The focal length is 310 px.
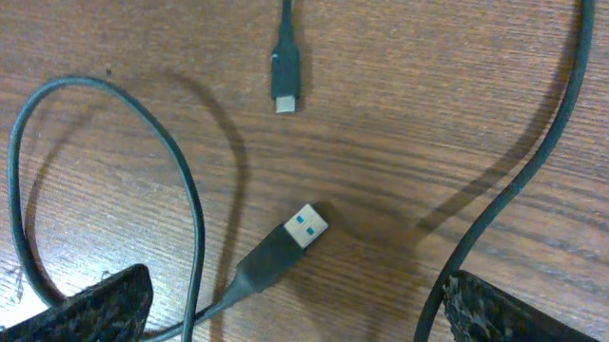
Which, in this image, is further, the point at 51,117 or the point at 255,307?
the point at 51,117

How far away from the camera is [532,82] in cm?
12.5

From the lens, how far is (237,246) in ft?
0.433

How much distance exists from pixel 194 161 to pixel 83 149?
6.3cm

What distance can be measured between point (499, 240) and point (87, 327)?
0.131m

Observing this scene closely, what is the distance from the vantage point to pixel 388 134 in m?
0.131

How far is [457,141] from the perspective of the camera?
125 millimetres

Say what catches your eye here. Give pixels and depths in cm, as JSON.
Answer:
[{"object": "smaller plug", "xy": [285, 85], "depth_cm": 14.0}, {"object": "flat USB-A plug", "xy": [302, 226], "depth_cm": 12.6}]

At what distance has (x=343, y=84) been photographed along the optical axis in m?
0.139

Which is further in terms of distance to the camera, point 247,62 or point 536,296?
point 247,62

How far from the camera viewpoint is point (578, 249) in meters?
0.110

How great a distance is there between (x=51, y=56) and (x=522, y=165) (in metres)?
0.242

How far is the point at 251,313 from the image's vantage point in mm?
125

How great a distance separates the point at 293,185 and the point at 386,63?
0.225 ft

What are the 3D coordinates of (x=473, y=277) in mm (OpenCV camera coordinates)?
(47, 30, 84)

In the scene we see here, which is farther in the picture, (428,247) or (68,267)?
(68,267)

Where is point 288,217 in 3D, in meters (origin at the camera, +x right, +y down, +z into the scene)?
(-0.005, 0.020, 0.131)

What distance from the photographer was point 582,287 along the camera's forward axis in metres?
0.108
